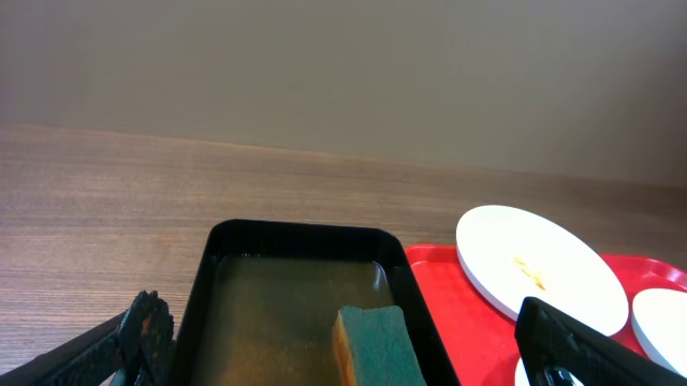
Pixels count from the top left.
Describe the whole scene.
A black tray with murky liquid and a green and orange sponge sits on a brown wood-look table. To its right is a red tray holding white dishes, one of them a plate with a yellowish smear. Dark gripper fingers reach in from both lower sides, and a plain greyish wall is behind.
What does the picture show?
A robot gripper's view of a table with a black tray holding liquid and a sponge, next to a red tray with white dishes.
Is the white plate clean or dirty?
It is dirty, with a yellowish smear on it.
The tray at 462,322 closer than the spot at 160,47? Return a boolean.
True
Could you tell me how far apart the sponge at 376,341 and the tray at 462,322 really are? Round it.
~0.11 metres
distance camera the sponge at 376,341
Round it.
~0.26 metres
